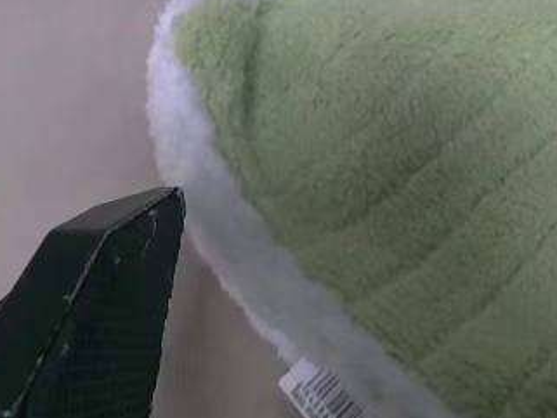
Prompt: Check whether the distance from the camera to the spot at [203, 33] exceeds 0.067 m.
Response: yes

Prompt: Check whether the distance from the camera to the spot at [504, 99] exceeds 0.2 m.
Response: no

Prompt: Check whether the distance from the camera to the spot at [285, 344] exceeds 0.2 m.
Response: no

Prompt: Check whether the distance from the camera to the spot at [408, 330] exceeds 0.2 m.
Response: no

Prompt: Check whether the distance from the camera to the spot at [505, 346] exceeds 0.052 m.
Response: yes

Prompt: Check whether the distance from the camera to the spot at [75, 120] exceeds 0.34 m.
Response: no

